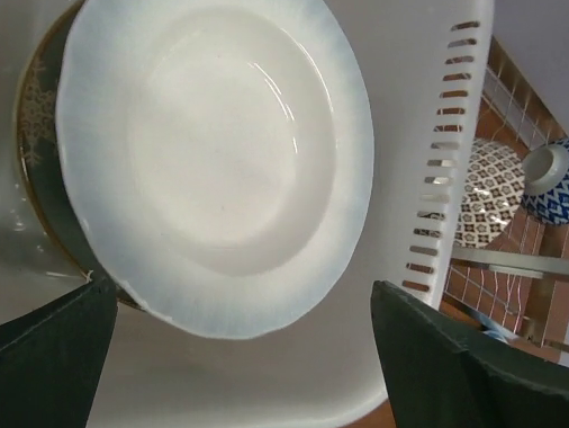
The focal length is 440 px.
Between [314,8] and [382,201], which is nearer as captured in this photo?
[314,8]

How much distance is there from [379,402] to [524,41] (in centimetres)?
44.2

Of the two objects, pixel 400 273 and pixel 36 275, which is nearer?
pixel 36 275

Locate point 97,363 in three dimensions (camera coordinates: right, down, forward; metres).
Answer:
(-0.056, 0.045, 0.128)

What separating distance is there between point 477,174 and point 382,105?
0.09 m

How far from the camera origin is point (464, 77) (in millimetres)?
309

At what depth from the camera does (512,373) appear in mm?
75

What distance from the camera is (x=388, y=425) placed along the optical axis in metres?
0.52

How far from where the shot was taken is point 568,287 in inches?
33.91

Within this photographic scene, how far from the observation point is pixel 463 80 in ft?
1.01

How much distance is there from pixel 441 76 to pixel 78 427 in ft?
1.01

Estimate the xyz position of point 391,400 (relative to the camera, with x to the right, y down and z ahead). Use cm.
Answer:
(3.1, 5.3, 12.5)

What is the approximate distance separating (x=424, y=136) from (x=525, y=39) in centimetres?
27.7

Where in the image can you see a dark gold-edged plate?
(37, 172)

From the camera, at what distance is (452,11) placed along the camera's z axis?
320 mm

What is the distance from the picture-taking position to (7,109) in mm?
247

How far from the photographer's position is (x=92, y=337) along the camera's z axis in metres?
0.12

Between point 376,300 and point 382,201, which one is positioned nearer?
point 376,300
